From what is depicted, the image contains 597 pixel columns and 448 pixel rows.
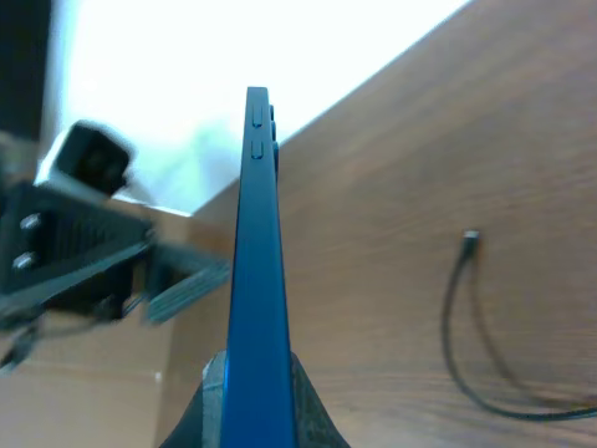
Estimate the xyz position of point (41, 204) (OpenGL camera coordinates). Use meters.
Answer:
(-0.135, 0.010, -0.201)

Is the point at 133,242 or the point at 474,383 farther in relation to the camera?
the point at 474,383

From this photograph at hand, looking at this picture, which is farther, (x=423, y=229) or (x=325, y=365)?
(x=325, y=365)

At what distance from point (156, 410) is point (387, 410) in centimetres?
72.7

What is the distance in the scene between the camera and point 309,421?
6.2 cm

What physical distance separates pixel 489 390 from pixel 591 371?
72 millimetres

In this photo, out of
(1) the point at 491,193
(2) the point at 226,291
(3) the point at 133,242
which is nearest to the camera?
(3) the point at 133,242

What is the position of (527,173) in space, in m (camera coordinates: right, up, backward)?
(0.185, 0.041, -0.340)

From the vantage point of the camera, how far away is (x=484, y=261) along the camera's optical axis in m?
0.352

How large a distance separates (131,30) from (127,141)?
0.965ft

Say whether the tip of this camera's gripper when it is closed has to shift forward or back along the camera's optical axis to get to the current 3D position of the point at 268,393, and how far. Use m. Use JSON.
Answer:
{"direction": "back", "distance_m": 0.030}

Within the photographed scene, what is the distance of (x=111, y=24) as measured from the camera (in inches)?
19.41

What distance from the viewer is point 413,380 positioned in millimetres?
378

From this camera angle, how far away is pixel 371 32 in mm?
488

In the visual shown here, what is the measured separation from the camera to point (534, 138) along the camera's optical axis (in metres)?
0.343

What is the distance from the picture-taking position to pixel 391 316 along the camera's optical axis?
0.420 metres

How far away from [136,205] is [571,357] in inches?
38.65

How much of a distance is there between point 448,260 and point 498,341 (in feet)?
0.270

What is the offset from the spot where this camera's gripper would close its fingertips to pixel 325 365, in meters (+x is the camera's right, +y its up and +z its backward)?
(0.039, -0.133, -0.390)

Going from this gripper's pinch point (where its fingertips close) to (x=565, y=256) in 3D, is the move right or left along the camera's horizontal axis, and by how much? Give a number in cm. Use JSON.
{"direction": "right", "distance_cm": 19.7}

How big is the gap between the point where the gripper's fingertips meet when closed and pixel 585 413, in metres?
0.270

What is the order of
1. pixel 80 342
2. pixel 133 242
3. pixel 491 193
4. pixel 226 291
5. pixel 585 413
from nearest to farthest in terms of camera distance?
pixel 133 242, pixel 585 413, pixel 491 193, pixel 226 291, pixel 80 342

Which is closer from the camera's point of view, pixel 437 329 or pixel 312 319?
pixel 437 329

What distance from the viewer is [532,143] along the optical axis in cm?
34.3

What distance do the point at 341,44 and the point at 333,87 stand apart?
82 millimetres

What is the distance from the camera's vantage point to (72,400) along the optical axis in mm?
839

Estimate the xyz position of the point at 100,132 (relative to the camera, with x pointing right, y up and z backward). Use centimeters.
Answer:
(-13.9, 6.4, -27.1)
